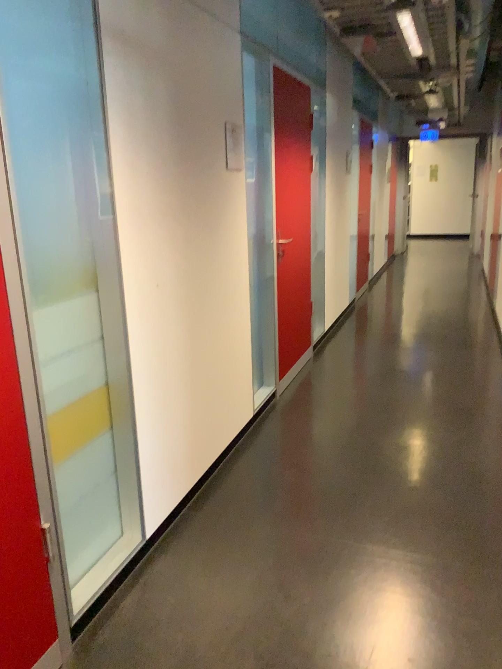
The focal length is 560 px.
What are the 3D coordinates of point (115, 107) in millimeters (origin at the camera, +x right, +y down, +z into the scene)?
(-455, -742, 1874)

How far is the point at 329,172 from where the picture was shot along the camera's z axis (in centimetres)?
474

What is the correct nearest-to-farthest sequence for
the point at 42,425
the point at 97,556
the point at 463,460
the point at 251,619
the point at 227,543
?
1. the point at 42,425
2. the point at 251,619
3. the point at 97,556
4. the point at 227,543
5. the point at 463,460

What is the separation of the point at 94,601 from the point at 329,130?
13.0ft

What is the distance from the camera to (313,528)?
2379 millimetres

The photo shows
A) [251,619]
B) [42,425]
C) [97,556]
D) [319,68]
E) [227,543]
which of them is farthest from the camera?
[319,68]

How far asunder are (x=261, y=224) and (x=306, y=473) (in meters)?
1.54

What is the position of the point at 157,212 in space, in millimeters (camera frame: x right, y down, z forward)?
(-351, -436, 2096)

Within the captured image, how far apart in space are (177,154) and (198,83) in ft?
1.34

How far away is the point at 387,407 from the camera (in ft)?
11.9

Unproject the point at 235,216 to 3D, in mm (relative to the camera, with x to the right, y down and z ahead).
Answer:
(-78, -588, 2963)

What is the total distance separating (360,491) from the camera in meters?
2.65

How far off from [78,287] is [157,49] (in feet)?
3.07

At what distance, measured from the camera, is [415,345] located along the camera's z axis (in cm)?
495

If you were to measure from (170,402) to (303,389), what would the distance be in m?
1.87

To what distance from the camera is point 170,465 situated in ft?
7.66

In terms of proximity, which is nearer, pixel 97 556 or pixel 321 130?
pixel 97 556

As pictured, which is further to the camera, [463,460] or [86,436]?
[463,460]

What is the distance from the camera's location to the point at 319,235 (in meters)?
4.62

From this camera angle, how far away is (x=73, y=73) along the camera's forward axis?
1.76 meters

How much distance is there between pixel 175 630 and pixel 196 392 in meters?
1.01

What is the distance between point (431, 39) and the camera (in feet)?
11.9

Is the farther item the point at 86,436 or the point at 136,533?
the point at 136,533
